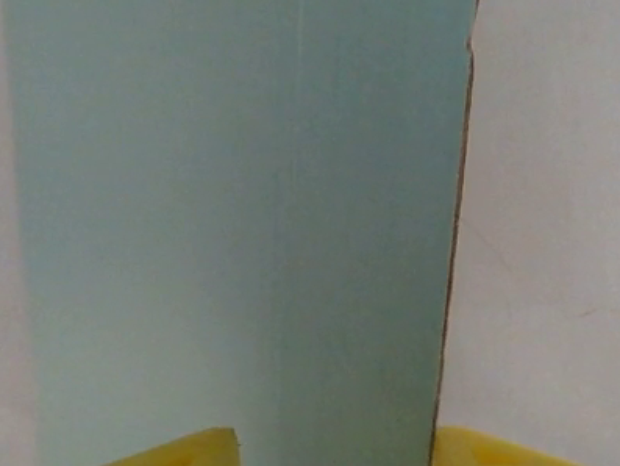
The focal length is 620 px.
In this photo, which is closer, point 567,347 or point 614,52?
point 614,52

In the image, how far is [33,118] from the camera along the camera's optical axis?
0.21m

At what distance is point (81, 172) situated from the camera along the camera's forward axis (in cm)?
20.2

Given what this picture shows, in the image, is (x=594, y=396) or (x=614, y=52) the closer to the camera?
(x=614, y=52)

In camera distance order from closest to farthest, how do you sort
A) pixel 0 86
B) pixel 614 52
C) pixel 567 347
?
pixel 614 52 → pixel 567 347 → pixel 0 86

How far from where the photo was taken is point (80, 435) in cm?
24.1

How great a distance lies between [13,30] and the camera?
0.21 m

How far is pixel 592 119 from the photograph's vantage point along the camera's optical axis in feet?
0.55

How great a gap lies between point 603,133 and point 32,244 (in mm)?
196

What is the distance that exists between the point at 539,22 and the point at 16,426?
24.3cm

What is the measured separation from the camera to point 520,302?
0.606 feet

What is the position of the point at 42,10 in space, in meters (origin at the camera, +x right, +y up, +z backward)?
(-0.088, 0.074, -0.204)

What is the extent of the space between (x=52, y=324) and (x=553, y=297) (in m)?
0.18

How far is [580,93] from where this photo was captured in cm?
16.7

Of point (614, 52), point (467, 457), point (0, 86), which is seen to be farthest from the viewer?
point (0, 86)

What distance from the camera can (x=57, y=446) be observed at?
0.25 meters

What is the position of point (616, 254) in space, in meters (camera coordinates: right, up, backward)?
(0.088, -0.006, -0.175)

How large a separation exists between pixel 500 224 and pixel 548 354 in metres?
0.04

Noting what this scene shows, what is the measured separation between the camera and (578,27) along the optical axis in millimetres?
164

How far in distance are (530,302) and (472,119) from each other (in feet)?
0.19

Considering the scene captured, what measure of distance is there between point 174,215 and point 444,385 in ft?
0.33

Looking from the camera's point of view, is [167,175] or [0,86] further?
[0,86]

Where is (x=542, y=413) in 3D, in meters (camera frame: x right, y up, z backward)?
(0.073, -0.057, -0.191)
